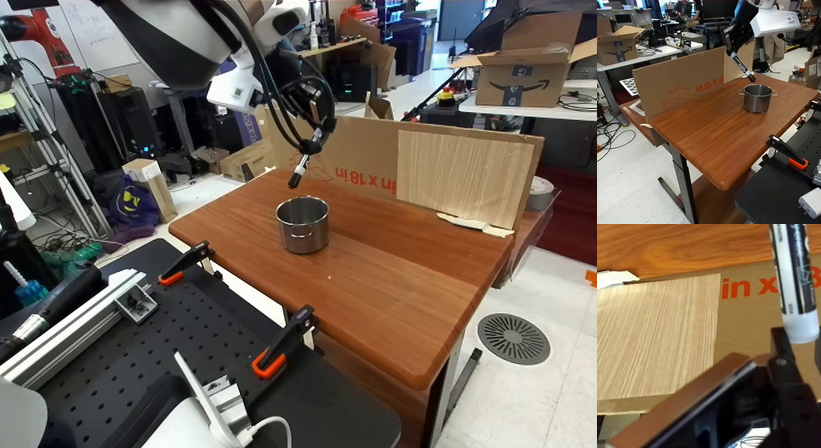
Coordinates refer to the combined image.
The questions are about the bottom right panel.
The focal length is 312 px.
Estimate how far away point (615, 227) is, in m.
0.334
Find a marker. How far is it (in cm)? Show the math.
Pixel: (791, 245)
Edge pixels: (772, 252), (808, 247)
Apparent size = √((808 − 772)² + (252 − 247)²) = 36 px
True size ≈ 1.7 cm
Depth = focal length × true size / apparent size = 312 × 1.7 / 36 = 14.7 cm
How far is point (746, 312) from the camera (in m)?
0.337
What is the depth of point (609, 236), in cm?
34.4
